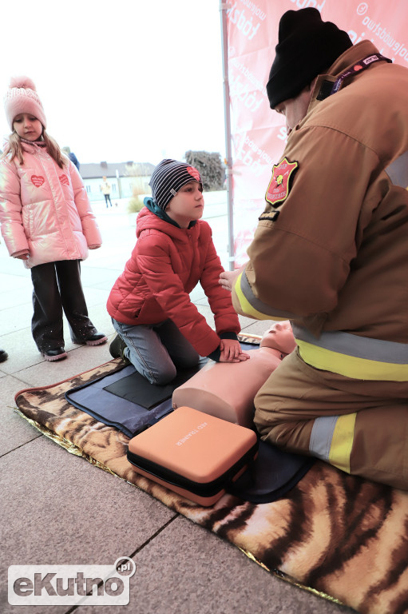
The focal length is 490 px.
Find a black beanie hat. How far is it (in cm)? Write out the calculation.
Pixel: (303, 52)
Opposite edges: (270, 105), (322, 21)
Span in pixels = √((322 − 270)² + (105 − 21)²) = 99 px
True span ≈ 22.5 cm
Depth = focal length × true span / span in pixels = 490 × 22.5 / 99 = 111.4 cm
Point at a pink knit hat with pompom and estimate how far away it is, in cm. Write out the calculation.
Pixel: (22, 101)
Opposite edges: (12, 78), (44, 127)
Span in pixels = √((44 − 12)² + (127 − 78)²) = 59 px
True span ≈ 23.5 cm
Depth = focal length × true span / span in pixels = 490 × 23.5 / 59 = 195.2 cm
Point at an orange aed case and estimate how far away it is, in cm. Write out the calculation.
Pixel: (192, 453)
Opposite edges: (128, 452), (255, 455)
Span in pixels = √((255 − 128)² + (455 − 452)²) = 127 px
True span ≈ 31.6 cm
Depth = focal length × true span / span in pixels = 490 × 31.6 / 127 = 121.9 cm
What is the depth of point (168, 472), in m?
1.192
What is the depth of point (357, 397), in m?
1.186
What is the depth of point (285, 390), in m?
1.296
